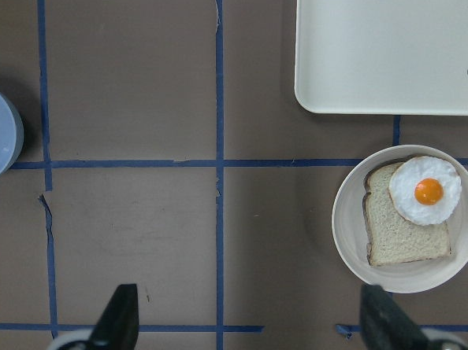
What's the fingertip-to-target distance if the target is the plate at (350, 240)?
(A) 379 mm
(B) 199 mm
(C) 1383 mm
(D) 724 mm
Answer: A
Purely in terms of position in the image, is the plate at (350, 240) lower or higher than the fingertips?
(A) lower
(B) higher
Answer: B
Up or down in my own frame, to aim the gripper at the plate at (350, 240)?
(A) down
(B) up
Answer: A
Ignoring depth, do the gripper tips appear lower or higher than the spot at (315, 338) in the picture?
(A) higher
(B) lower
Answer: A
